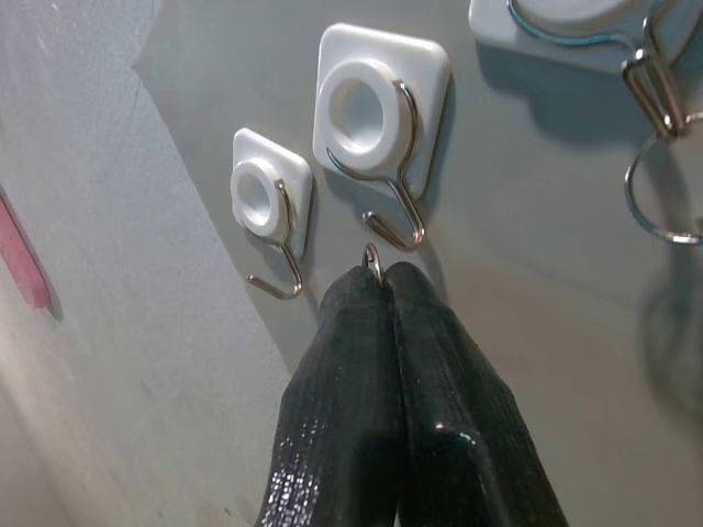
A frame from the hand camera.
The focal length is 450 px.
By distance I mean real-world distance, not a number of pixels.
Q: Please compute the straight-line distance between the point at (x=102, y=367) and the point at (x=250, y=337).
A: 12.0 inches
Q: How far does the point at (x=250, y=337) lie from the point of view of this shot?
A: 8.7 inches
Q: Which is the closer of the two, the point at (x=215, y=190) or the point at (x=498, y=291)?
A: The point at (x=498, y=291)
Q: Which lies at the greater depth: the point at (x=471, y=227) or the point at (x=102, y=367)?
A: The point at (x=102, y=367)
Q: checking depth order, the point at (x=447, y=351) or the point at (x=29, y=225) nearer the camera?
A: The point at (x=447, y=351)
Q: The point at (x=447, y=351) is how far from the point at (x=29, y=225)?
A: 20.1 inches
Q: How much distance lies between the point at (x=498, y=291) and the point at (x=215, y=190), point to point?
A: 5.2 inches
